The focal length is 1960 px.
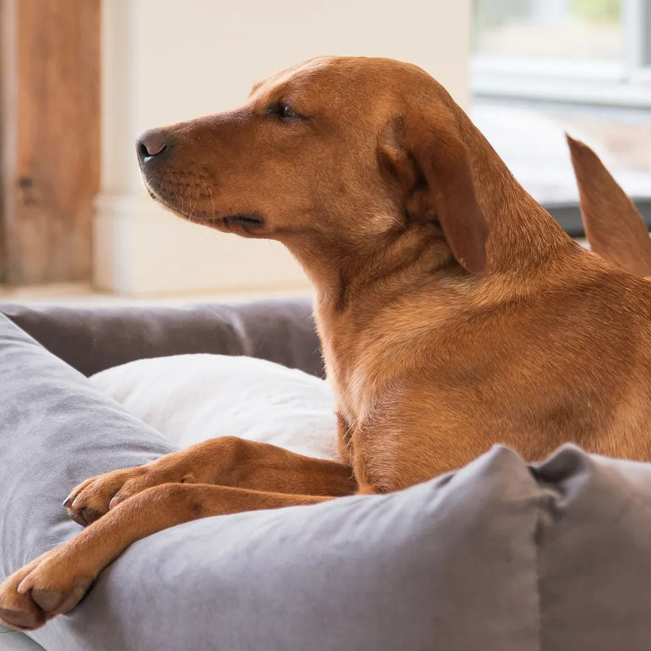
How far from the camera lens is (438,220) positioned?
232 centimetres

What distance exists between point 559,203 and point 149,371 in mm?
3002

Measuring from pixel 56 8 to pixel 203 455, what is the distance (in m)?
3.87

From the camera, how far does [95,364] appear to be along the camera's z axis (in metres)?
3.30

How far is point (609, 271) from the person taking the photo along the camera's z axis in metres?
2.36

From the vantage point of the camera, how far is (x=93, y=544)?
83.2 inches

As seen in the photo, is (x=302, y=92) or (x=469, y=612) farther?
(x=302, y=92)

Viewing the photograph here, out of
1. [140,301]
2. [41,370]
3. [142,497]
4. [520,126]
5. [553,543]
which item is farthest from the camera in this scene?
[520,126]

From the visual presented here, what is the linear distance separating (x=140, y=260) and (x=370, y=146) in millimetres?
3621

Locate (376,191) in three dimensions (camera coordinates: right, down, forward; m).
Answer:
(0.06, -0.16, 2.32)

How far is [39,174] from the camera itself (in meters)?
5.96

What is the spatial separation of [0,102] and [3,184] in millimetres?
249

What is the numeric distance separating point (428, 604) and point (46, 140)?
4.39 metres

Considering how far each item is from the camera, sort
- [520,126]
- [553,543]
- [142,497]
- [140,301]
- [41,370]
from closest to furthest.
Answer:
1. [553,543]
2. [142,497]
3. [41,370]
4. [140,301]
5. [520,126]

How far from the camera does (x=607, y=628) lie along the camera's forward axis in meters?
1.72

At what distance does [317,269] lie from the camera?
240 cm

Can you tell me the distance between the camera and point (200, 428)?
9.36 ft

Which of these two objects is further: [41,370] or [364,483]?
[41,370]

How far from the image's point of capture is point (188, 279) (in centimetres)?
597

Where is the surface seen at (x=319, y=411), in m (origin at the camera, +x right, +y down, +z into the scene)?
(-0.01, 0.12, 2.79)

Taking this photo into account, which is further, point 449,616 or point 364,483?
point 364,483

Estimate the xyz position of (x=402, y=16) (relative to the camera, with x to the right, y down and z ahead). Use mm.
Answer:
(245, -985, 6267)

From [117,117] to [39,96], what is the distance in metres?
0.24
